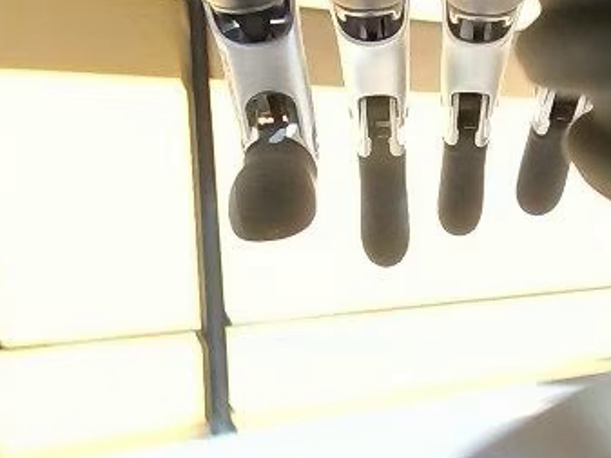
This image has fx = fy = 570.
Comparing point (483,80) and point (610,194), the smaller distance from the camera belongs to point (610,194).
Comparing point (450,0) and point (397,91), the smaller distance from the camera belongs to point (450,0).
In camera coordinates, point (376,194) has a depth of 6.5 in.
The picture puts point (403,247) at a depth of 6.7 in.
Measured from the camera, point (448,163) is 6.5 in away.
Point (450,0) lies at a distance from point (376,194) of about 2.3 in.
